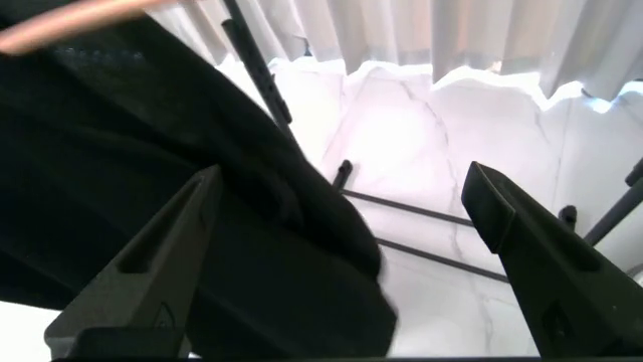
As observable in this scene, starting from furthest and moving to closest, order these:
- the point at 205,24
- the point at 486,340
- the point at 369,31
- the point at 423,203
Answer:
the point at 205,24 > the point at 369,31 > the point at 423,203 > the point at 486,340

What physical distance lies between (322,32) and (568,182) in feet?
3.62

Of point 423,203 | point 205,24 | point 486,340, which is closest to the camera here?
point 486,340

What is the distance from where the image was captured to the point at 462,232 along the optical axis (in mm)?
1017

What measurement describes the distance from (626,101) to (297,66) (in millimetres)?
1312

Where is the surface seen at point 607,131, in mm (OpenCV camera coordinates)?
(939, -165, 1047)

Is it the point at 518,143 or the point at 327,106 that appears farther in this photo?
the point at 327,106

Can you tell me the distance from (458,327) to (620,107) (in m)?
0.92

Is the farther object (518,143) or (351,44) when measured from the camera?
(351,44)

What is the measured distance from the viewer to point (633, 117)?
3.426 feet

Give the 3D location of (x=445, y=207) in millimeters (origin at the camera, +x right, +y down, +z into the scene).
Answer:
(416, 87, 1077)

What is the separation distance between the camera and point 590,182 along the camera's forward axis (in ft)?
3.24

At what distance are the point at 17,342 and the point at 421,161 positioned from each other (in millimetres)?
1647

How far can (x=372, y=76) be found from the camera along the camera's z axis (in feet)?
4.83

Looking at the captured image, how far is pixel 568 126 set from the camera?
1.09m

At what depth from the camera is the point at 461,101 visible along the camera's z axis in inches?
50.08

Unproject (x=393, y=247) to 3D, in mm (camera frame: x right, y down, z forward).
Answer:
(237, 215, 1052)

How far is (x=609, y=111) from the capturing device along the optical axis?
1075mm

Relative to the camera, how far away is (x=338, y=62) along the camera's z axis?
5.013 feet

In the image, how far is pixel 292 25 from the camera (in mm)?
1485

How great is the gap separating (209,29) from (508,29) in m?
1.38

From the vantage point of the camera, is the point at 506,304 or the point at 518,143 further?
the point at 518,143

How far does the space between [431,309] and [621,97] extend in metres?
0.95
